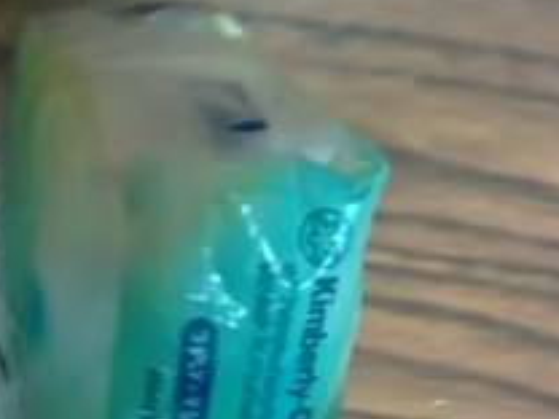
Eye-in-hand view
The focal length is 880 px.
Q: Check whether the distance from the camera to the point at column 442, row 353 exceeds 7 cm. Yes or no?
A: Yes.
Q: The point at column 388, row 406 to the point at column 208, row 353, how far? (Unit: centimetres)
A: Approximately 8.0 cm.
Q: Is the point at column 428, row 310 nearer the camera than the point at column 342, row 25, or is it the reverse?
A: The point at column 342, row 25.
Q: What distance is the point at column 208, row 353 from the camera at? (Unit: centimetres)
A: Approximately 6.8 cm.
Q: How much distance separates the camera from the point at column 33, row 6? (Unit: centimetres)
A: Approximately 10.3 cm.
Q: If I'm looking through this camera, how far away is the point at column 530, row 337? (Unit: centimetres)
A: Approximately 14.5 cm.
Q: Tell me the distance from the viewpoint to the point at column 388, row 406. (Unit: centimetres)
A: Approximately 14.3 cm.
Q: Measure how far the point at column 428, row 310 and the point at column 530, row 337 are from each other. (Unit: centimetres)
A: Approximately 1.8 cm.
